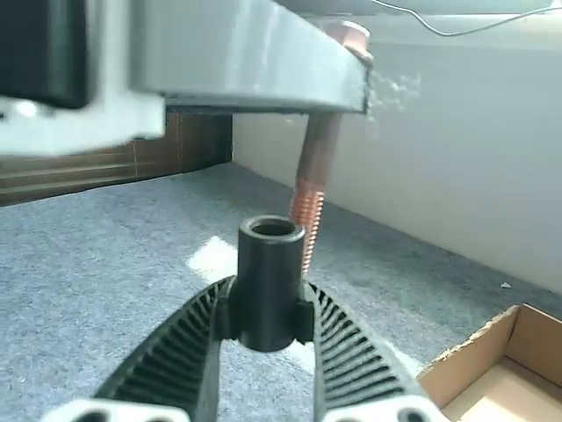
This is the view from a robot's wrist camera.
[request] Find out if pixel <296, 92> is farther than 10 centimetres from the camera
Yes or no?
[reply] no
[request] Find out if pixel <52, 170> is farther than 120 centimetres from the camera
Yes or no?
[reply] no
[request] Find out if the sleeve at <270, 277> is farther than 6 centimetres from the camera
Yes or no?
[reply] yes
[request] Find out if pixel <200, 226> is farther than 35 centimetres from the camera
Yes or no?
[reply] yes
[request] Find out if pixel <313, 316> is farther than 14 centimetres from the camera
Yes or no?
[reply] no
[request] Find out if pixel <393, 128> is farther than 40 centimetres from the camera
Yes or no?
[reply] yes
